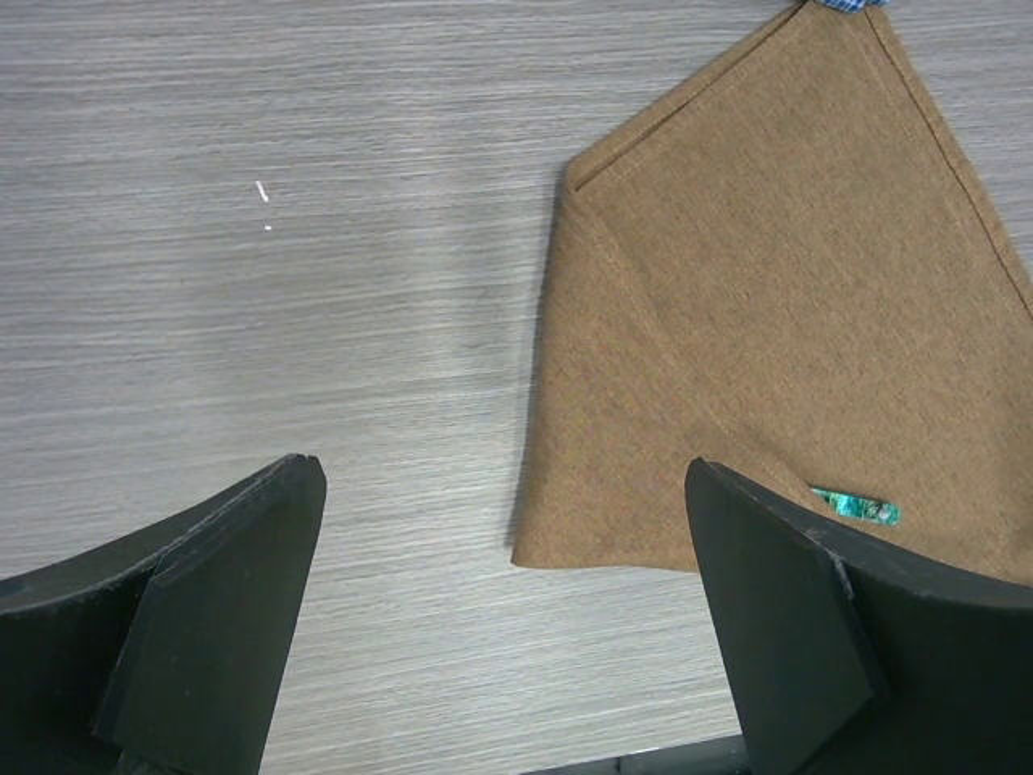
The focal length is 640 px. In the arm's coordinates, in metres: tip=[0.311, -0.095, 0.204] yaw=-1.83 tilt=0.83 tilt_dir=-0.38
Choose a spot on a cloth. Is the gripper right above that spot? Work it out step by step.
Cloth: at (791, 294)
Spot straight below the gripper: (462, 405)
Offset right in the image: about 0.184 m
Offset up in the image: about 0.060 m
Image right, in the arm's axes = (cos(yaw), sin(yaw)) = (cos(-1.83), sin(-1.83)) = (-0.256, -0.967)
Image up, in the arm's axes = (-sin(yaw), cos(yaw)) = (0.967, -0.256)
Move = offset right * image right + offset up * image up = 0.184 * (-0.256, -0.967) + 0.060 * (0.967, -0.256) = (0.011, -0.193) m
New position = tip + move = (0.311, -0.095) + (0.011, -0.193) = (0.322, -0.288) m
Length of the move = sqrt(0.011^2 + (-0.193)^2) = 0.193 m
Lined up (within 0.02 m)? 0.193 >= 0.02, so no
